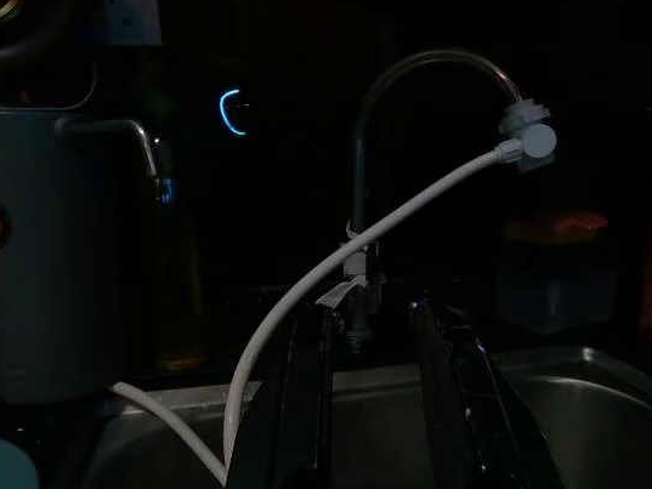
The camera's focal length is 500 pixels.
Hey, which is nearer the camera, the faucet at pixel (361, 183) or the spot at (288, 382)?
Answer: The spot at (288, 382)
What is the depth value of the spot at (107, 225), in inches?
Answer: About 17.4 in
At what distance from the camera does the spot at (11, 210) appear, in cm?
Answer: About 39.3 cm
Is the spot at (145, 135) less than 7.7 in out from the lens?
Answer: No
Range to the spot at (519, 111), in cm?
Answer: About 43.3 cm
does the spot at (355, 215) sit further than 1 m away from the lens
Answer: No
